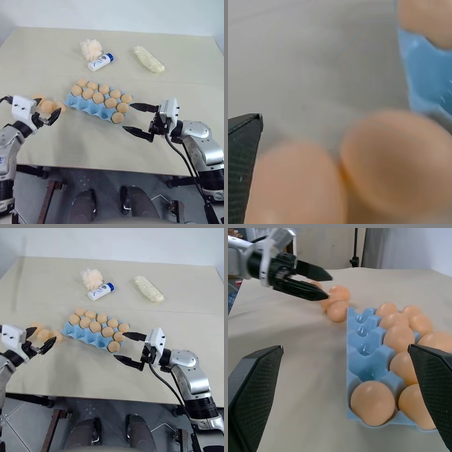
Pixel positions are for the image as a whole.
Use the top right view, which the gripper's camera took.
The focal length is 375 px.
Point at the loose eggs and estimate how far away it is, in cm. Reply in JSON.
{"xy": [400, 162], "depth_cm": 13.4}
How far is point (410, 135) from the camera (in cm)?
13.9
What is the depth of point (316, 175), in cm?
13.5
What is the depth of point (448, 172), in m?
0.134
